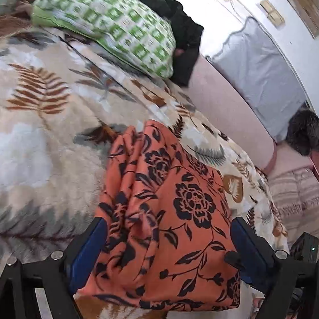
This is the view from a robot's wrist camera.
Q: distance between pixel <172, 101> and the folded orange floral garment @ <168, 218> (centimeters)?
Roughly 45.8 cm
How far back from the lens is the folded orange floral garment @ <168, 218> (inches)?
Roughly 7.8 in
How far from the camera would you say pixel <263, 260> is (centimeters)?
Roughly 6.3 cm
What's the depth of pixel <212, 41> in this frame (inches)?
Roughly 27.0 in
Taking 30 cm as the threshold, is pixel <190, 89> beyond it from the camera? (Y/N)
Y
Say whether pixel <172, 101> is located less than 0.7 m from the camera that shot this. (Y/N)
Y
